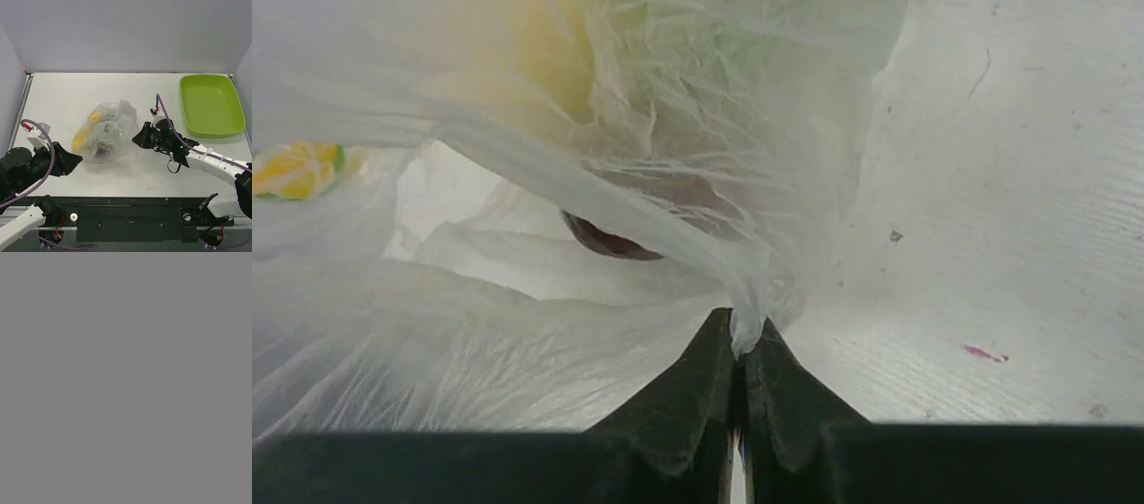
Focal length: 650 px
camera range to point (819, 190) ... 27.2 centimetres
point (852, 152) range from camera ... 26.7 centimetres
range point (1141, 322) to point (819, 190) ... 12.9 centimetres
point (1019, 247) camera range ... 22.1 centimetres
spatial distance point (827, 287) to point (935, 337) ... 5.1 centimetres
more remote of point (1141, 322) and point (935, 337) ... Point (935, 337)
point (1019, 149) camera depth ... 22.2 centimetres
